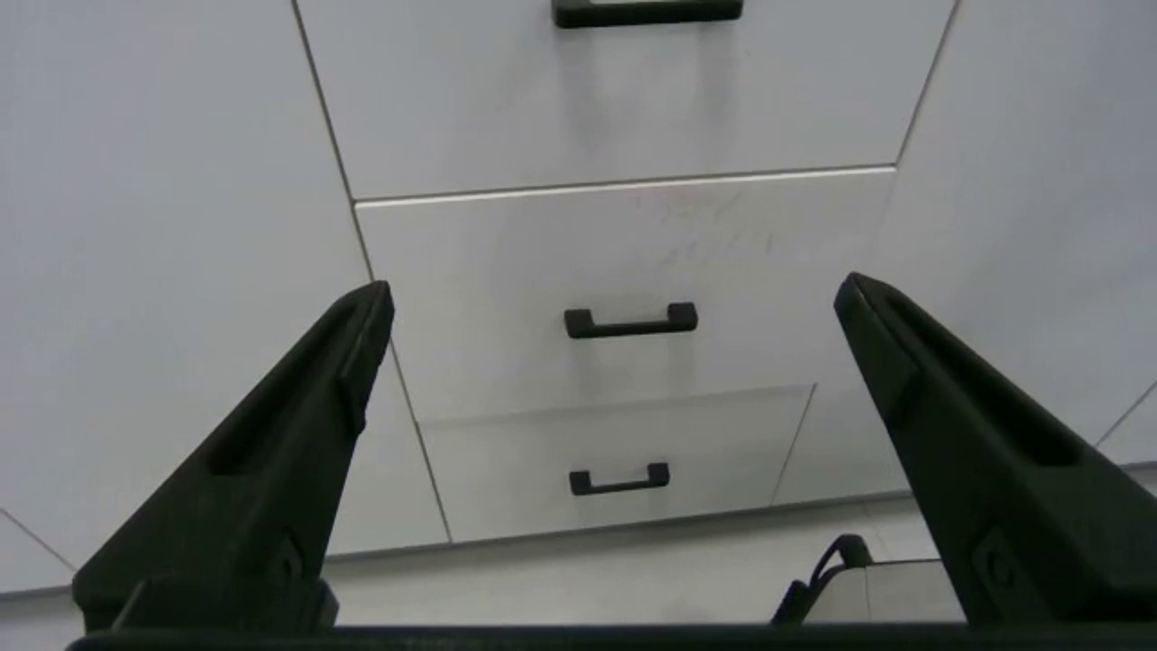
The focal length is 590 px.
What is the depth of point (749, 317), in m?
0.48
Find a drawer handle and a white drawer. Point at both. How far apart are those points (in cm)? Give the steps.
Drawer handle: pixel (657, 480), depth: about 61.4 cm
White drawer: pixel (483, 100), depth: about 34.6 cm
Gap in the image plane: about 32.1 cm
Depth gap = 61.4 - 34.6 = 26.8 cm
Straight-line distance = sqrt(gap in the image plane^2 + depth gap^2) = sqrt(32.1^2 + 26.8^2) = 41.8 cm
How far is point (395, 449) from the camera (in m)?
0.55
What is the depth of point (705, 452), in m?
0.60
